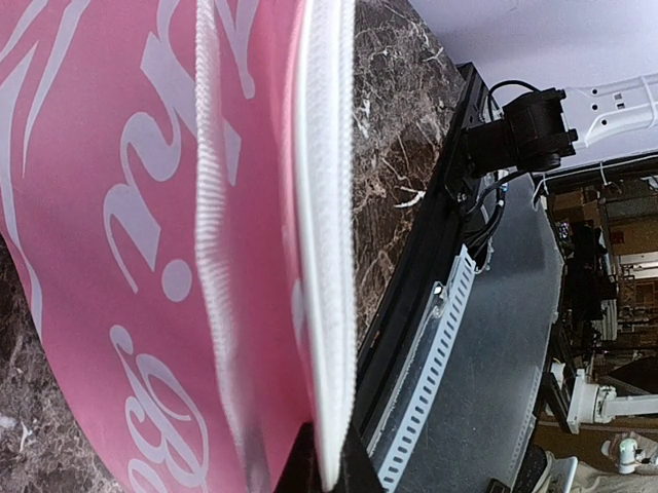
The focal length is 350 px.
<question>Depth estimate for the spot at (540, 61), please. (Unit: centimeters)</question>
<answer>Its depth is about 45.0cm.</answer>
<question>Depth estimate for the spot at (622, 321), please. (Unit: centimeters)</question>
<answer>Its depth is about 321.9cm.</answer>
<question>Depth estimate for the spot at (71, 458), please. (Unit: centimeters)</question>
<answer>Its depth is about 13.7cm.</answer>
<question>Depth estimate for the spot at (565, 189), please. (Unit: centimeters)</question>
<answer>Its depth is about 58.3cm.</answer>
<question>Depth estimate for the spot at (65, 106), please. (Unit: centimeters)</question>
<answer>Its depth is about 9.6cm.</answer>
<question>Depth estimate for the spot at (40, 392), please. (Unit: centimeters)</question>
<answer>Its depth is about 13.4cm.</answer>
